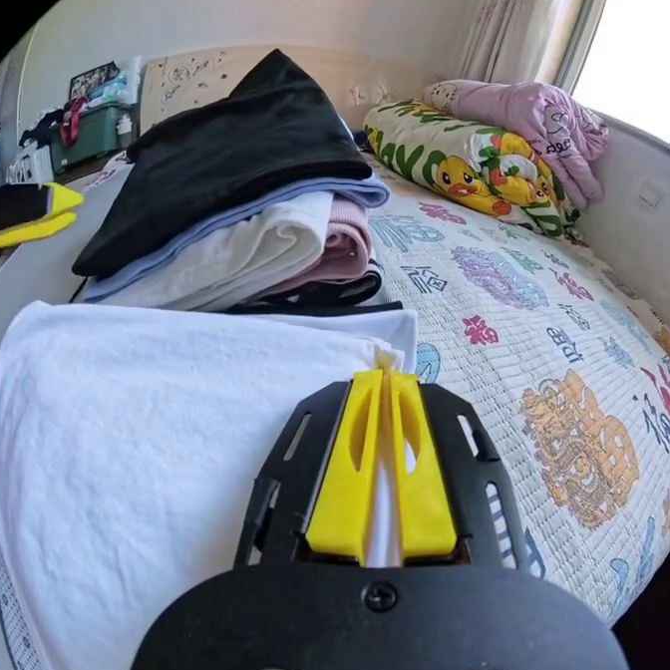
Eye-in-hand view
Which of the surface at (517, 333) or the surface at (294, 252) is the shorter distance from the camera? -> The surface at (294, 252)
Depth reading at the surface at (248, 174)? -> Roughly 31.3 centimetres
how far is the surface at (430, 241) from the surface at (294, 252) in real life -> Roughly 55.1 centimetres
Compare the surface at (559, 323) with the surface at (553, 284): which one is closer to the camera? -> The surface at (559, 323)
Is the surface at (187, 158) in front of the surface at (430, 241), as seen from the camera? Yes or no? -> Yes
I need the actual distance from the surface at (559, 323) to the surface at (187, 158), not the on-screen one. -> Roughly 81.4 centimetres
